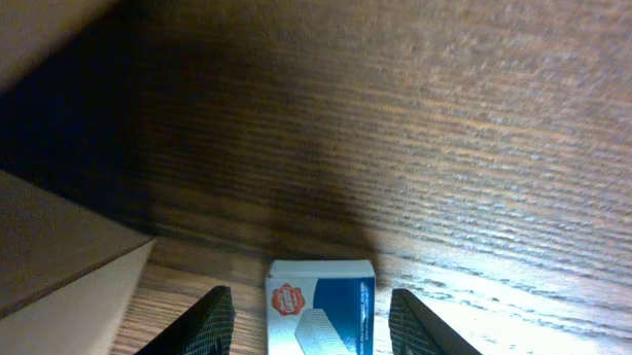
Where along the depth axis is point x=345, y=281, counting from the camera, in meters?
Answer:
0.089 m
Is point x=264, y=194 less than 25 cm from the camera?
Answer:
yes
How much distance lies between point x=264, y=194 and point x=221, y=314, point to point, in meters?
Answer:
0.037 m
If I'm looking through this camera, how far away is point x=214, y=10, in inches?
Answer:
3.9 in
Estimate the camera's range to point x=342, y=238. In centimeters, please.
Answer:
10.6 cm
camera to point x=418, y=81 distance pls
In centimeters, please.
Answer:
9.9 cm
